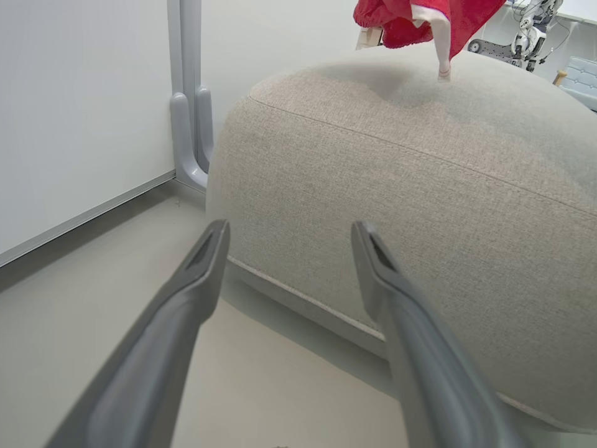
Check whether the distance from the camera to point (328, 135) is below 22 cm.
no
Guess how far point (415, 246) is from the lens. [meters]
approx. 0.288 m
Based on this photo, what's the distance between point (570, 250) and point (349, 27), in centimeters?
approx. 117.4 cm
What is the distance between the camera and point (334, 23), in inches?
approx. 39.6 in
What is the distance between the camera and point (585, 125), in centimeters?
approx. 33.5 cm
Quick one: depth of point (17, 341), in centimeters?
approx. 37.1 cm
